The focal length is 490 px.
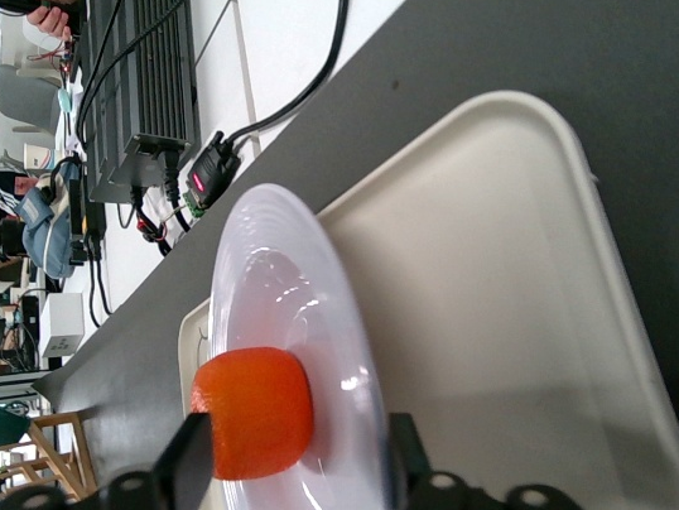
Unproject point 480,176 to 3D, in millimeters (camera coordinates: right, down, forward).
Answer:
(54, -30, 191)

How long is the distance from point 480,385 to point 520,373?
0.062 ft

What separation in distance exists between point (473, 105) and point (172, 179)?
13.53 inches

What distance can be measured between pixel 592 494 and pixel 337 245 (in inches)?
6.20

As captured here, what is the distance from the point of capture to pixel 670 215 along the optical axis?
0.460 feet

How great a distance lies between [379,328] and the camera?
0.767 feet

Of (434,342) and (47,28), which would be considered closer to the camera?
(434,342)

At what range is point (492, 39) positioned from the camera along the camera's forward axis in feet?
0.62

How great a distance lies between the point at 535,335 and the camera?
16.9 centimetres

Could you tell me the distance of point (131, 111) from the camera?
1.420 feet

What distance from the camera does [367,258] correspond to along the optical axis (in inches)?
9.53

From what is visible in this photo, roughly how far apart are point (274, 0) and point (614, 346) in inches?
12.42

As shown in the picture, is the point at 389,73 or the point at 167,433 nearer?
the point at 389,73

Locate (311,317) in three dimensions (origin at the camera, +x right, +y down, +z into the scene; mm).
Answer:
(-14, 30, 232)

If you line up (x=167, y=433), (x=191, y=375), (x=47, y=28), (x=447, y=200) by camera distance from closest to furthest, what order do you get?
(x=447, y=200) < (x=191, y=375) < (x=167, y=433) < (x=47, y=28)

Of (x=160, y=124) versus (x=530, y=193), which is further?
(x=160, y=124)

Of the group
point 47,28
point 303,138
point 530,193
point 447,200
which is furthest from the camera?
point 47,28

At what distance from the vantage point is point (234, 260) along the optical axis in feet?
0.90

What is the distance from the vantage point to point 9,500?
103 millimetres

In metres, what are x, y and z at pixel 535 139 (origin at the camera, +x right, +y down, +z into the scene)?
(0.068, -0.040, 0.172)

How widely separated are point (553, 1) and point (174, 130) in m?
0.35

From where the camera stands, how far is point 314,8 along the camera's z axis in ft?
1.00

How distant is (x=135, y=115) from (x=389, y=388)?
13.48 inches
